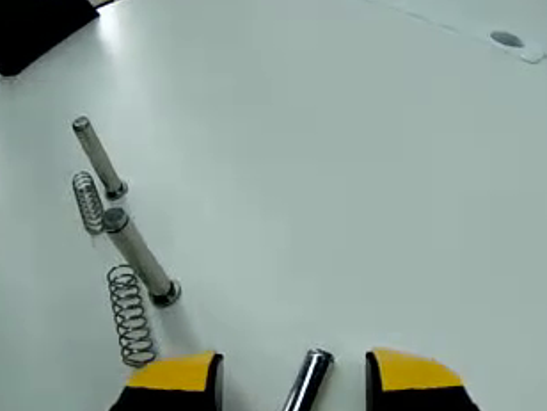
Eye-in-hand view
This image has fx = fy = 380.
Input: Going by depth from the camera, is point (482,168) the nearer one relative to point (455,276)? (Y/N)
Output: N.
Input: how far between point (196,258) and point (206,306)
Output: 2.9 cm.
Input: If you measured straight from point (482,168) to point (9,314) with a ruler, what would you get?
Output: 29.7 cm.
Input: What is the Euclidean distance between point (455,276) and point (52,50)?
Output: 65.9 cm.
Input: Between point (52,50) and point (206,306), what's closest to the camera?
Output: Point (206,306).
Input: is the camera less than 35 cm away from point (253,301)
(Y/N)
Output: Y.
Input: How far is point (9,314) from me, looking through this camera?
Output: 17.6 cm.
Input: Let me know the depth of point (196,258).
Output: 18.9 cm.
